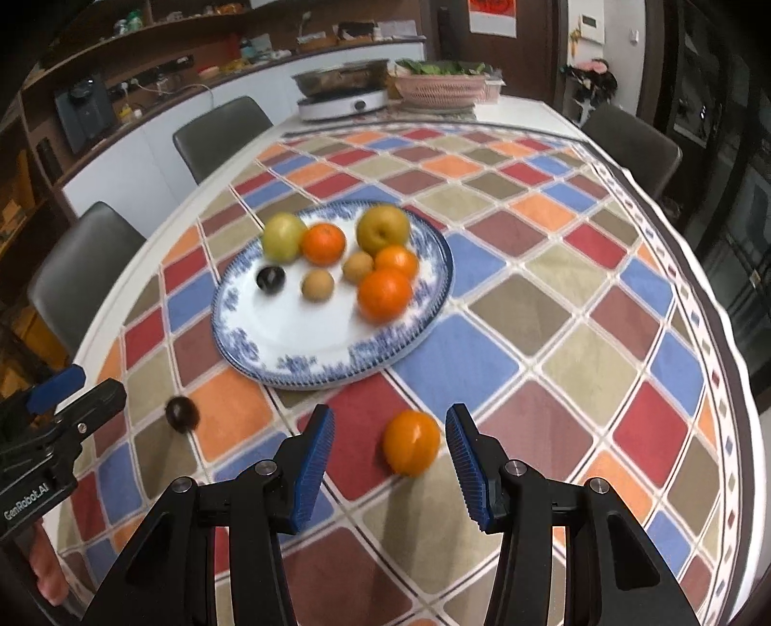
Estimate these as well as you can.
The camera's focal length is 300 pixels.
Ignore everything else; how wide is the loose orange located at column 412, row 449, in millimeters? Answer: 31 millimeters
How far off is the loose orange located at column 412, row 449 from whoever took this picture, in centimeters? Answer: 14.6 centimeters
